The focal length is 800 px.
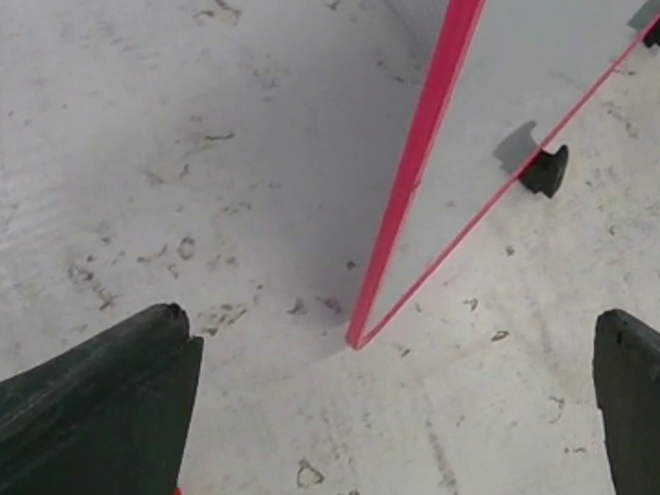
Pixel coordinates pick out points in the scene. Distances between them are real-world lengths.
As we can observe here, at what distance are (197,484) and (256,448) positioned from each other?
0.03 metres

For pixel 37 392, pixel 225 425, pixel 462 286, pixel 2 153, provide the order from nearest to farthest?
pixel 37 392
pixel 2 153
pixel 225 425
pixel 462 286

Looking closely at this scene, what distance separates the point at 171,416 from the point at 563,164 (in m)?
0.30

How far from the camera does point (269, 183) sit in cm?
35.6

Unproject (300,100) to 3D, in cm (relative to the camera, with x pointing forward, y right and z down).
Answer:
(36.5, -1.2, -6.7)

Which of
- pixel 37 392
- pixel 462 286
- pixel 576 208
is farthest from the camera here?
pixel 576 208

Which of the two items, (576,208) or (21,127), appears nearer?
(21,127)

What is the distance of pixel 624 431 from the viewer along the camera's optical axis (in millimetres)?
120

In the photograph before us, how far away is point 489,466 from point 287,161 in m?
0.18

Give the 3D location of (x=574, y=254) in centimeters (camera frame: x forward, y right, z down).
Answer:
(43.1, 13.6, 0.4)

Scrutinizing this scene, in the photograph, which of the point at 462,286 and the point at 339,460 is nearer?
the point at 339,460

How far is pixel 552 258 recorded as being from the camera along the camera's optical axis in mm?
423

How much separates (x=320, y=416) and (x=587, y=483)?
6.54 inches

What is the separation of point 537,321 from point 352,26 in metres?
0.18

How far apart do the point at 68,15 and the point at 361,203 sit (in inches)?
5.75

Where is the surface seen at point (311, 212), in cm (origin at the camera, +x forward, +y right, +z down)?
(36.3, -0.7, -1.6)

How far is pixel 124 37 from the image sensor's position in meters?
0.33

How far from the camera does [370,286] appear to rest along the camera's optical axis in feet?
0.89

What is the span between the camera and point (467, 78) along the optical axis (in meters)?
0.18

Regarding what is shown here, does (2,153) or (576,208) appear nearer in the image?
(2,153)

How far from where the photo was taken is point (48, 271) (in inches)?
12.36

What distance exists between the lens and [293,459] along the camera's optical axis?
35.1cm

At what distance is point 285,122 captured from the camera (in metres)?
0.36
